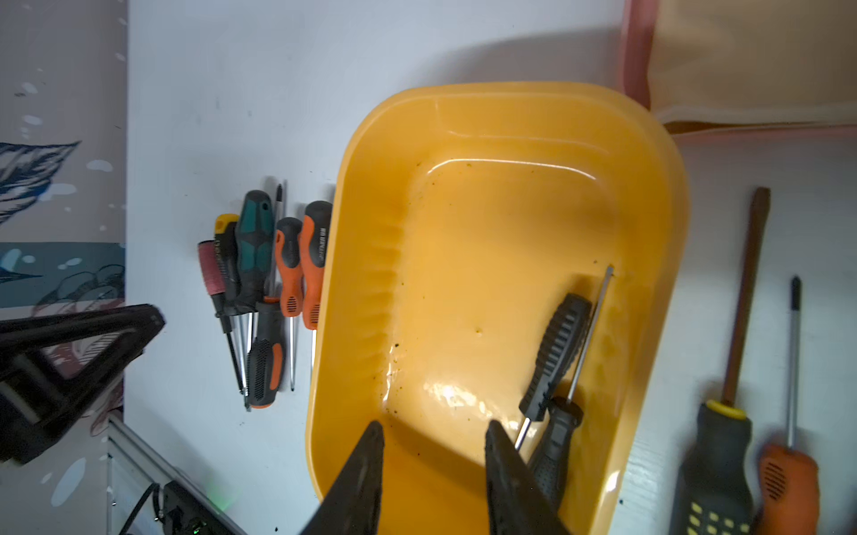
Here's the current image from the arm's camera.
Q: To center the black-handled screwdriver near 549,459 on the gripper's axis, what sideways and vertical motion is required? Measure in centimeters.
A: right by 6.5 centimeters, down by 7.5 centimeters
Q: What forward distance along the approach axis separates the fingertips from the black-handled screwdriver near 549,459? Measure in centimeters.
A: ~4.1 centimeters
